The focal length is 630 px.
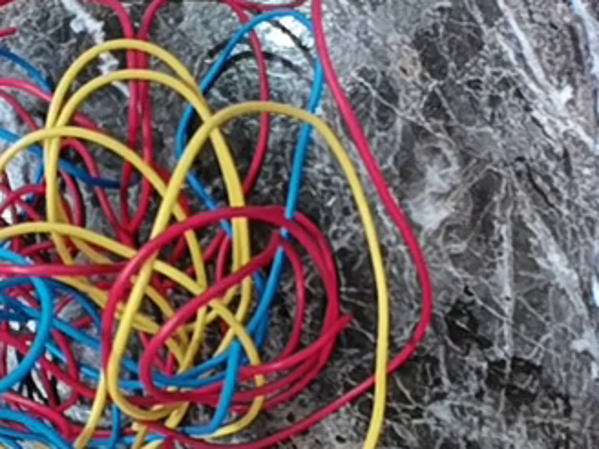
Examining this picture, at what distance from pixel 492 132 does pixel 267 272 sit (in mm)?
64

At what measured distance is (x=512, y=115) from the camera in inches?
5.82

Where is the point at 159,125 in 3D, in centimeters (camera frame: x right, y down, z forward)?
(-3.5, -2.5, 15.3)

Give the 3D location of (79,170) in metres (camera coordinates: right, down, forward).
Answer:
(-0.050, -0.012, 0.135)

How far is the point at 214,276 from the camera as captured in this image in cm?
13.8

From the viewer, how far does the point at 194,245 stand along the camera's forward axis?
128 mm

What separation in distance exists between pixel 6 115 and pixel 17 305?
0.074 metres

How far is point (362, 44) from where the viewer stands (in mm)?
153

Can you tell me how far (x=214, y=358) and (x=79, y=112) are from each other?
7.3cm

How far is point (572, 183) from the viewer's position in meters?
0.145

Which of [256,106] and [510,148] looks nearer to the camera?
[256,106]

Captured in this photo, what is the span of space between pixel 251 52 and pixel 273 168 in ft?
0.102

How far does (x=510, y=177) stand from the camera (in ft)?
0.479

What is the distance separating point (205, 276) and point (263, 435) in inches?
1.57

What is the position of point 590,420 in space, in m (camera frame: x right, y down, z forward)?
(0.072, 0.046, 0.137)

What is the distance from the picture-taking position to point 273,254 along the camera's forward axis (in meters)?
0.128

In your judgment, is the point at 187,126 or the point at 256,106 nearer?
the point at 256,106

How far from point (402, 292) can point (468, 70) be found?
57 millimetres

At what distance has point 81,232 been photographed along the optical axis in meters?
0.111

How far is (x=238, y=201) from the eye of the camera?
129 mm

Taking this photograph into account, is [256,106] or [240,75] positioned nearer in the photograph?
[256,106]
